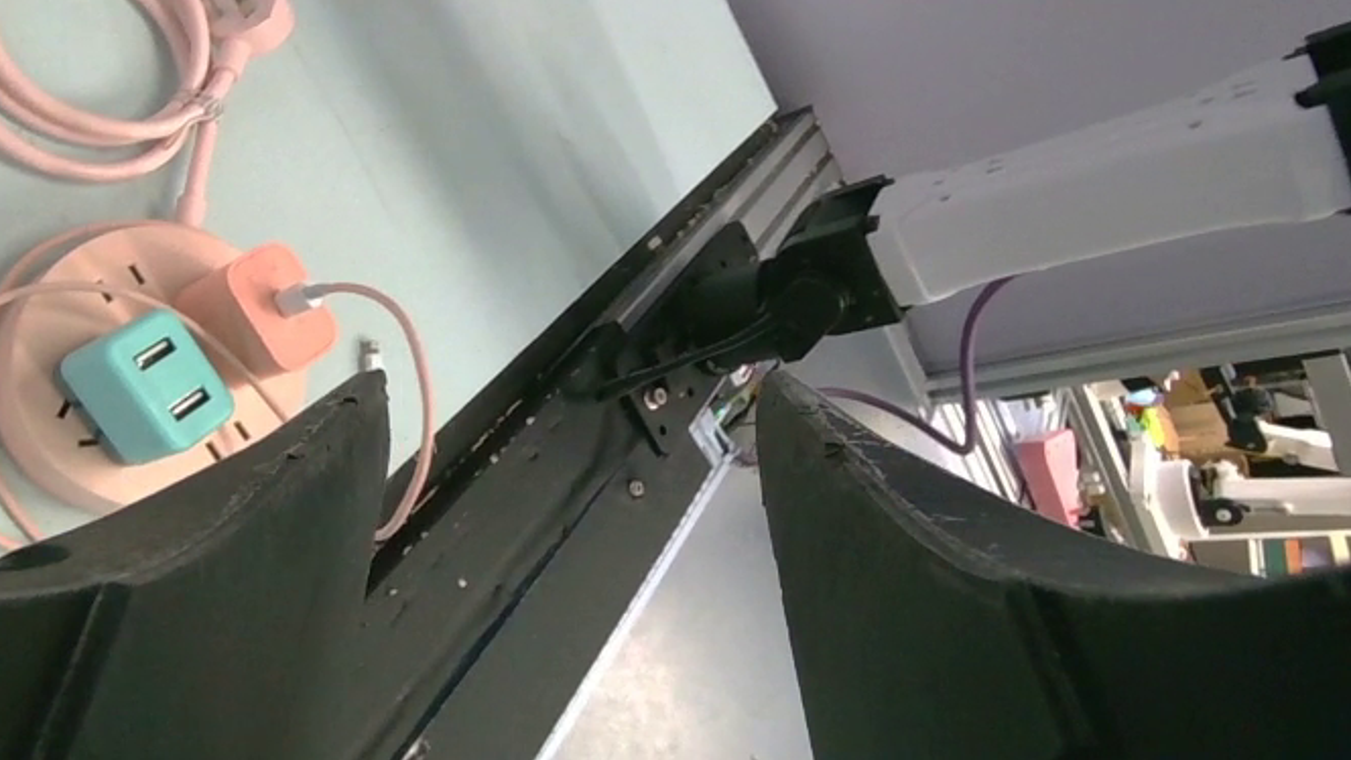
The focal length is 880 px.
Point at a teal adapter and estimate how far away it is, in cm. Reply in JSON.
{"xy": [141, 381], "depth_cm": 25.2}
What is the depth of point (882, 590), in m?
0.09
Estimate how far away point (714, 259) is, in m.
0.61
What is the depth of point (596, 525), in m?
0.47
